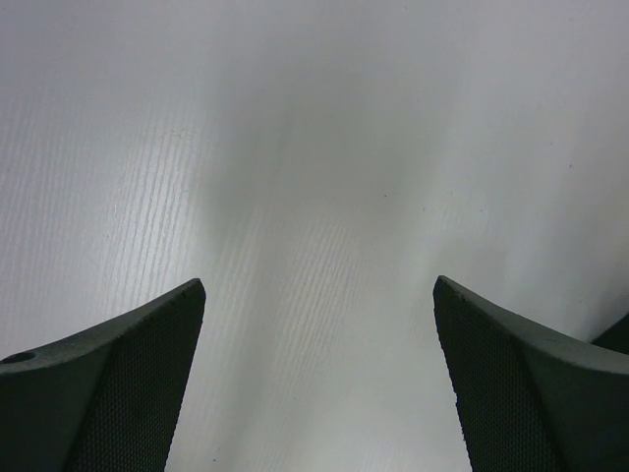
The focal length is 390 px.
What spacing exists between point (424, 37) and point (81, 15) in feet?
0.723

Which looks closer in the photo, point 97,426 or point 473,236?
point 97,426

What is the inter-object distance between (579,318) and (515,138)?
0.622 ft

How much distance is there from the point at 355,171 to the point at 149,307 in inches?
7.87

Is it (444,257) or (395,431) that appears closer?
(444,257)

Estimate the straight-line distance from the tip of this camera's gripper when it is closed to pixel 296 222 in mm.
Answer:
134

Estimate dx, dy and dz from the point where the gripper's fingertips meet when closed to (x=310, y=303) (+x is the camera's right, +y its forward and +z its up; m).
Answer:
(-0.006, 0.146, -0.032)

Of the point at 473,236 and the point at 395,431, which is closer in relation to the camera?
the point at 473,236

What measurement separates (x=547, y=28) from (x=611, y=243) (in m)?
0.201

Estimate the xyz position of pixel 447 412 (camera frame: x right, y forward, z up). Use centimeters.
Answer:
(11.7, 35.0, -16.0)

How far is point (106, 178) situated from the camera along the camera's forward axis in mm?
245

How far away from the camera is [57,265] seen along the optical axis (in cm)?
24.9

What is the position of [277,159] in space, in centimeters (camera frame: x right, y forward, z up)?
(-2.9, 26.7, 5.4)

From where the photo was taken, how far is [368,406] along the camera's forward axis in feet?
1.075

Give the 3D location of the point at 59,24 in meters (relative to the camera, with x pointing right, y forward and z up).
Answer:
(-0.152, 0.222, 0.124)

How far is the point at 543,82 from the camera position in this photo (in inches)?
11.88

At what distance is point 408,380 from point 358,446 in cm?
7.4

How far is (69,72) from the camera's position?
0.228 m

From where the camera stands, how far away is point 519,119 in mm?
304

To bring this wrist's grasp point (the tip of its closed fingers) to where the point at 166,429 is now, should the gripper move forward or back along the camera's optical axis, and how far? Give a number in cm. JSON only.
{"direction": "back", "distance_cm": 3.6}

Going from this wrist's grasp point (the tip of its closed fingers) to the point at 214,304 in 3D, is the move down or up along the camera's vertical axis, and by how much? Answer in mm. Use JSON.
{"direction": "down", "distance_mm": 30}

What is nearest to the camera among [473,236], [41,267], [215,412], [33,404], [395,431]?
[33,404]

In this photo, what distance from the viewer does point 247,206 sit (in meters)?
0.269

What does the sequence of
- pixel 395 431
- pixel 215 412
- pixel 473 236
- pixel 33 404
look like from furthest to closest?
pixel 395 431
pixel 473 236
pixel 215 412
pixel 33 404

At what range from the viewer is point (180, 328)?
4.86 inches

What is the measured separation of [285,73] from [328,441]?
29.3 cm

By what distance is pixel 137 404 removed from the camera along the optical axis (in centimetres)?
9.5
